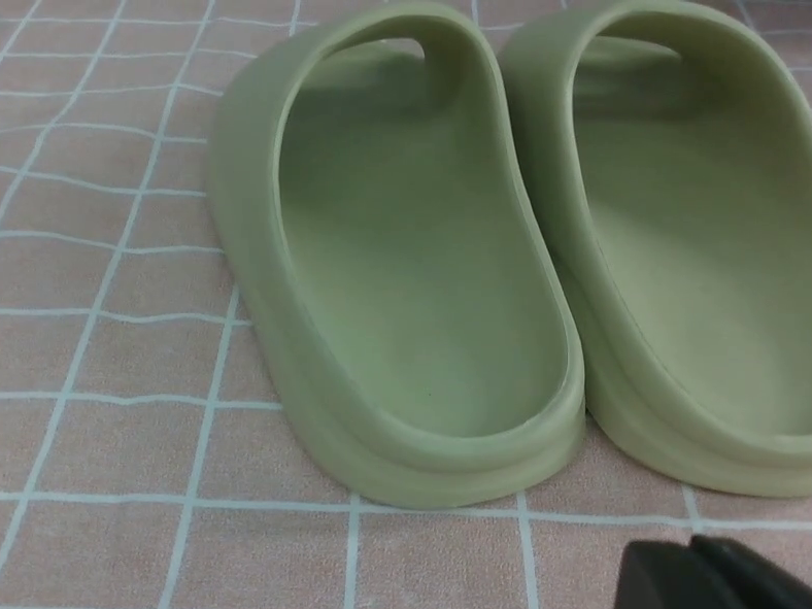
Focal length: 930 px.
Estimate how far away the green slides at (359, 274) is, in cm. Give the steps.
True size ≈ 9.8 cm
Endpoints: (247, 308), (536, 223)
Apparent size = √((536 − 247)² + (308 − 223)²) = 301 px
Depth = focal length × true size / apparent size = 930 × 9.8 / 301 = 30.3 cm
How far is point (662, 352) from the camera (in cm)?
28.4
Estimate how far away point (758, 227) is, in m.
0.316
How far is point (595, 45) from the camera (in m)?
0.340
